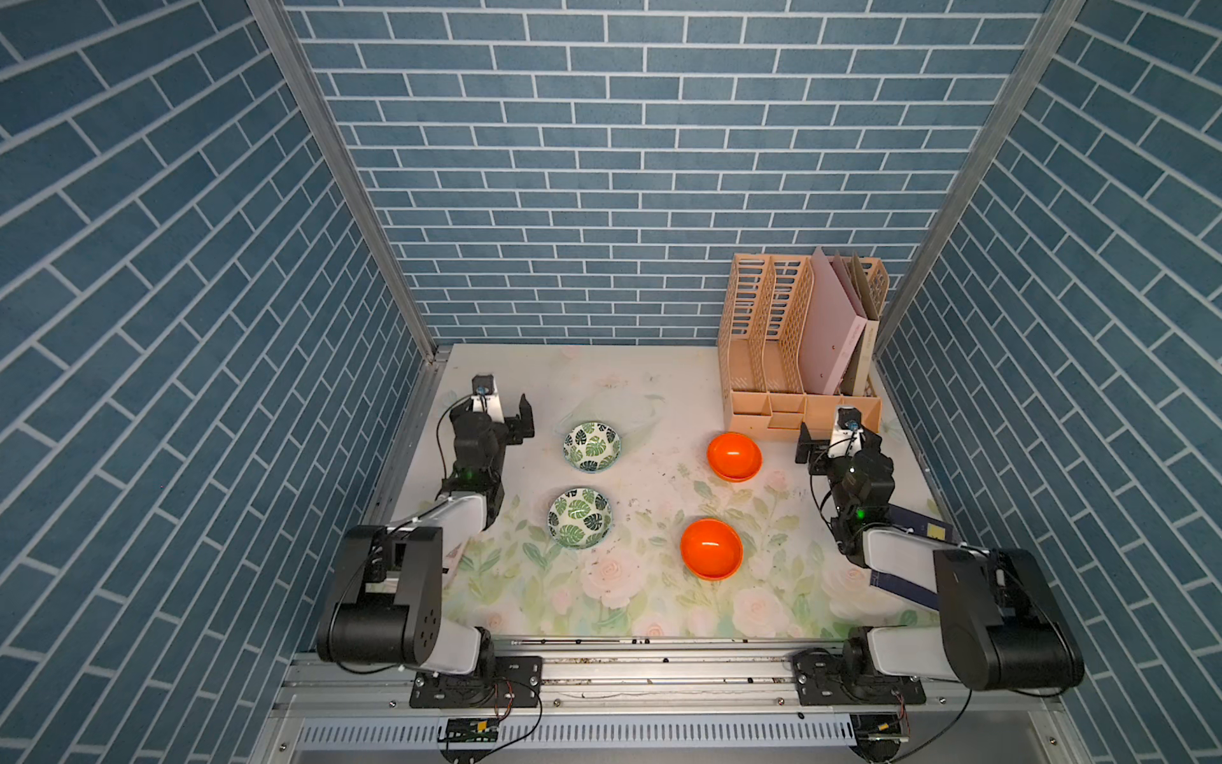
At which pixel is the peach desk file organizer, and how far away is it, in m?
(878, 276), 1.045 m
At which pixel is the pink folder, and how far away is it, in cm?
(837, 321), 87.5 cm
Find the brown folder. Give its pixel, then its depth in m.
(859, 367), 0.957 m
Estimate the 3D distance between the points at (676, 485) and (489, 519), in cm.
42.3
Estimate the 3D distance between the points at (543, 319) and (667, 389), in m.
0.37
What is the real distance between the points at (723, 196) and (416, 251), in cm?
67.9
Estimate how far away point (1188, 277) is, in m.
0.56
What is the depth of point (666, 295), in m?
1.14
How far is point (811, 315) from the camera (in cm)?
103.9
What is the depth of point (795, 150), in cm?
88.0
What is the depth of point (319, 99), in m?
0.80
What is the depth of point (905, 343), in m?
1.15
